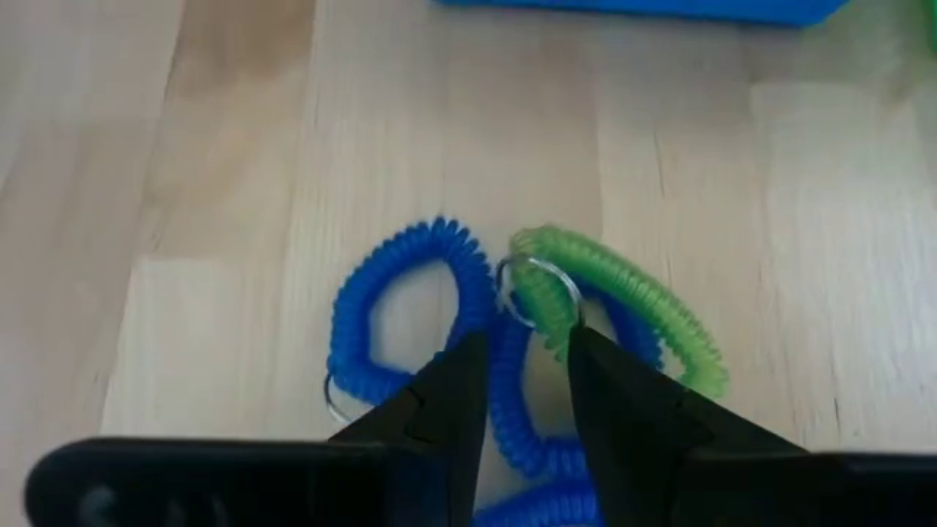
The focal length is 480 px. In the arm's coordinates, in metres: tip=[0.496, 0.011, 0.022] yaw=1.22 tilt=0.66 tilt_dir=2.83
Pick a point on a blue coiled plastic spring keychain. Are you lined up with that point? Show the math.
Blue coiled plastic spring keychain: pixel (558, 504)
Going straight down, the gripper lands at: (514, 358)
Error right in the picture ~ 0.010 m
Error up in the picture ~ -0.034 m
Picture right, in the arm's axes = (cos(yaw), sin(yaw)) = (cos(1.22), sin(1.22)) = (0.344, 0.939)
Picture up, in the arm's axes = (-sin(yaw), cos(yaw)) = (-0.939, 0.344)
Move = error right * picture right + error up * picture up = 0.010 * (0.344, 0.939) + (-0.034) * (-0.939, 0.344) = (0.035, -0.002) m
Target = tip + move = (0.496, 0.011) + (0.035, -0.002) = (0.531, 0.009) m
Length of the move = sqrt(0.035**2 + (-0.002)**2) = 0.035 m
Lined up (within 0.02 m)? 0.035 >= 0.02, so no
